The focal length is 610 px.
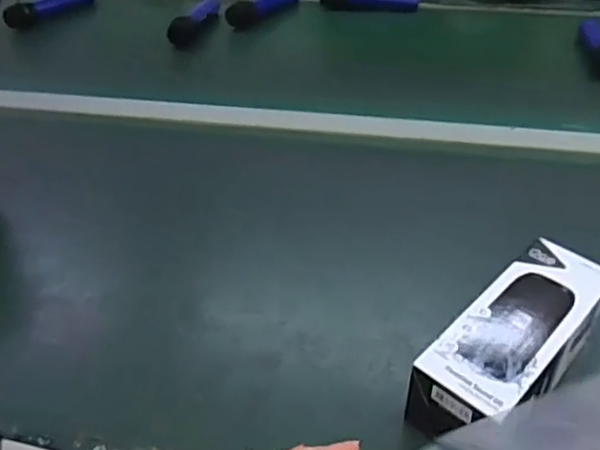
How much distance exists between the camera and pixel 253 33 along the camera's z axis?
1.262 metres

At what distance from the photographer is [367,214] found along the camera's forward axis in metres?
1.048

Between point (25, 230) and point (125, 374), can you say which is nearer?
point (25, 230)

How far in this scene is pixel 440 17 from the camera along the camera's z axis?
132.8 cm

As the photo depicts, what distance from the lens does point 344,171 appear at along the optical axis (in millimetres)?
1037

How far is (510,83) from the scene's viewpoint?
4.268 ft

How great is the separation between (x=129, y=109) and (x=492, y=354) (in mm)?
630

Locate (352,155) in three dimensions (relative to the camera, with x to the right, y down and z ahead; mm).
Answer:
(88, -118, 1027)

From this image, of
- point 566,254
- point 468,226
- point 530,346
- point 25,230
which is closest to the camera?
point 530,346

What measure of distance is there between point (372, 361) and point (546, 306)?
0.158 meters

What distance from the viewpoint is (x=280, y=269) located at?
1048 mm

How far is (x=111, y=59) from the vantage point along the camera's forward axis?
1.373 metres

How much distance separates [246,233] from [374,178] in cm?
23.5

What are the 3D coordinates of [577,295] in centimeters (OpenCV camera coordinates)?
(23.2, 5.8, 52.1)

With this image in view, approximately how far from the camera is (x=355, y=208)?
1050mm

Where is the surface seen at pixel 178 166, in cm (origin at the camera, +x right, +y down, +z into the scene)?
(-19.2, -9.4, 96.3)

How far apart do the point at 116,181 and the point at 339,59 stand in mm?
644

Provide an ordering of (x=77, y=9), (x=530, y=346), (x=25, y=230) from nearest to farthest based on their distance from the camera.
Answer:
(x=530, y=346) → (x=25, y=230) → (x=77, y=9)

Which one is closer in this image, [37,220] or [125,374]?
[37,220]

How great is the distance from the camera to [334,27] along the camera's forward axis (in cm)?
132.6

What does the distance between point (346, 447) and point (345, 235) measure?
0.698 m

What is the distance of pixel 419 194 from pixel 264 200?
0.260 metres

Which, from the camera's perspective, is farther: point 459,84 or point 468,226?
point 459,84
